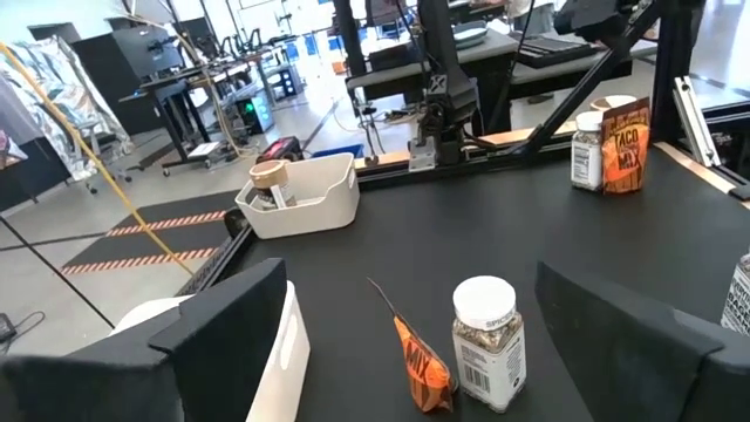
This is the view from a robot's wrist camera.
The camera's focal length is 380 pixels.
Prompt: What's the range from the camera to the jar at 488,322 (cm)?
Response: About 26.3 cm.

Prompt: Checking alignment with the jar at 488,322: does the arm go left or right?
Response: Right.

Prompt: wrist view, how much up or down to line the jaws with the jar at 488,322 (cm)?
Response: 10.5 cm down.

